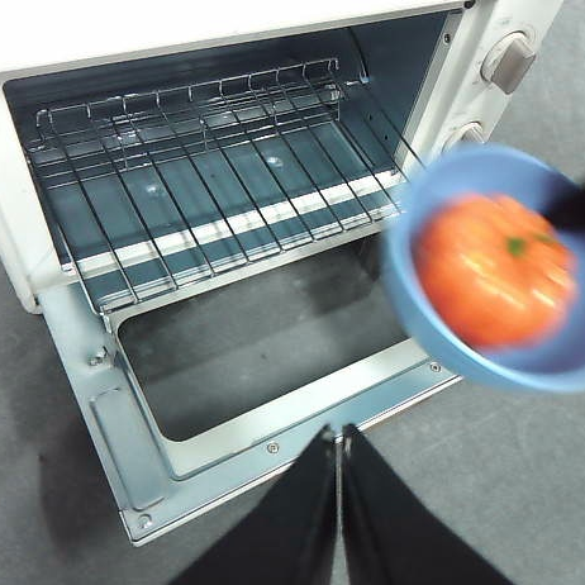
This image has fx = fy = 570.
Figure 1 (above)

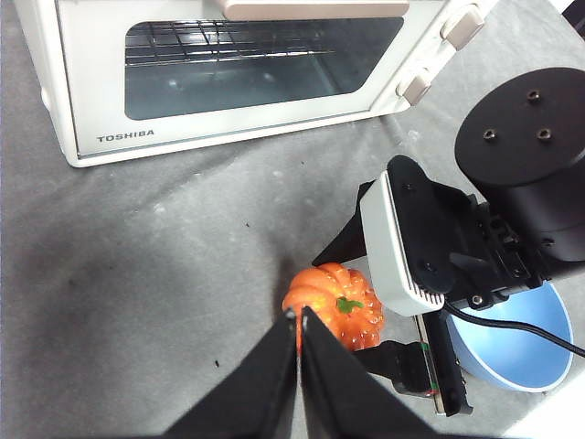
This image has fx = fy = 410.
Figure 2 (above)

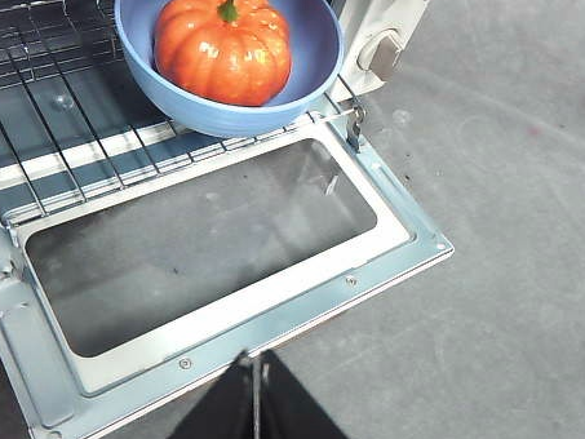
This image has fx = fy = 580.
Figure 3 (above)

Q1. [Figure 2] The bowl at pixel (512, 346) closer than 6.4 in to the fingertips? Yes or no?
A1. no

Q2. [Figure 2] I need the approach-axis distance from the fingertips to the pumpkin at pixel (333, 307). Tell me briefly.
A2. Around 6.0 in forward.

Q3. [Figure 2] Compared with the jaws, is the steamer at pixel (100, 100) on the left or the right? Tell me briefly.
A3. Left!

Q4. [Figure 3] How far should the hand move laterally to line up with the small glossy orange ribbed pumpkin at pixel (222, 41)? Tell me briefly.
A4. 0.8 in left, more or less.

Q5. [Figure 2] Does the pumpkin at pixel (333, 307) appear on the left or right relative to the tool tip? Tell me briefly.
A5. Right, as far as I can tell.

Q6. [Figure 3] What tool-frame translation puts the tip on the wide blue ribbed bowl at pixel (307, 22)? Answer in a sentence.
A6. Head 1.2 in right, 2.5 in up and 11.8 in forward.

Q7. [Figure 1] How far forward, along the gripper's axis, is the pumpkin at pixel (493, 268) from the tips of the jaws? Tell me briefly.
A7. 6.6 in or so.

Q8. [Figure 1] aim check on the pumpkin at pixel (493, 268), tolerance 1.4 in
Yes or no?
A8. no

